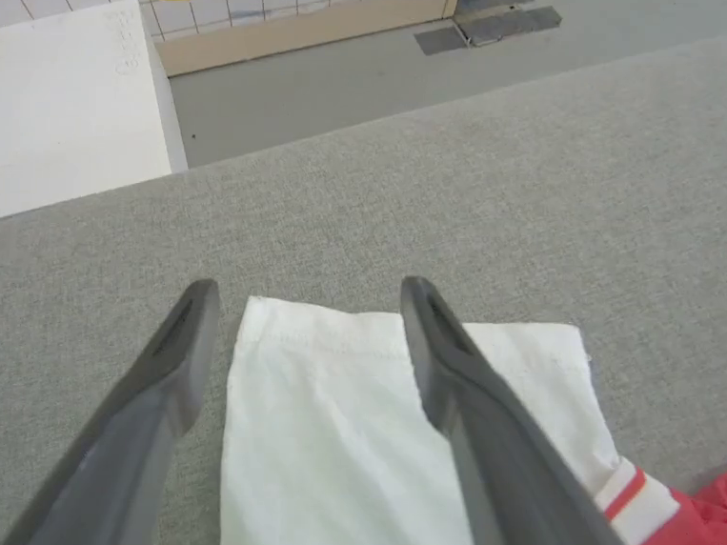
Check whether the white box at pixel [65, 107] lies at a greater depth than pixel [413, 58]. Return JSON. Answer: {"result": false}
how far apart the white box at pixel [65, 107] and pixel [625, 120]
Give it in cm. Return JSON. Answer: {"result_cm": 53.2}
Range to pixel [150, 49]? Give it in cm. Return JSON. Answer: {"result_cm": 54.0}
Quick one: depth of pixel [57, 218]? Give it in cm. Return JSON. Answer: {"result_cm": 20.6}
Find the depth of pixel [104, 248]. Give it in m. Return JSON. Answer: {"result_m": 0.194}
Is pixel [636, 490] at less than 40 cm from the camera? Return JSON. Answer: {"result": true}
